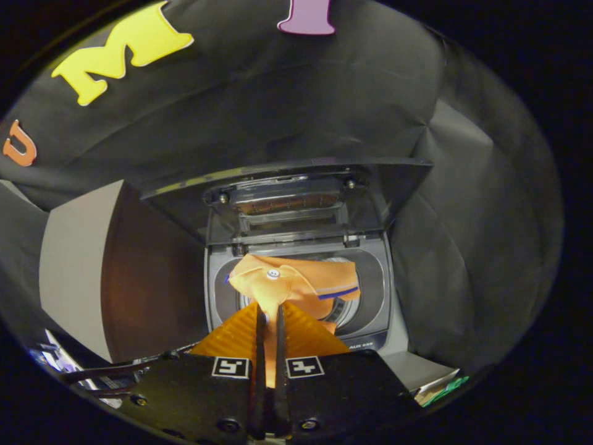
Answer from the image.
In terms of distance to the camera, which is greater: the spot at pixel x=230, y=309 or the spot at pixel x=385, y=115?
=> The farther one is the spot at pixel x=385, y=115.
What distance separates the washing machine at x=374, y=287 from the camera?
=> I'd say 0.358 meters.
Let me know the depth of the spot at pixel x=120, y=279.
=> Close to 0.175 meters.
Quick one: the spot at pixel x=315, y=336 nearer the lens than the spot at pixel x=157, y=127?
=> yes
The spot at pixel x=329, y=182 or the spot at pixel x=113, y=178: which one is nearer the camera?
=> The spot at pixel x=329, y=182 is in front.
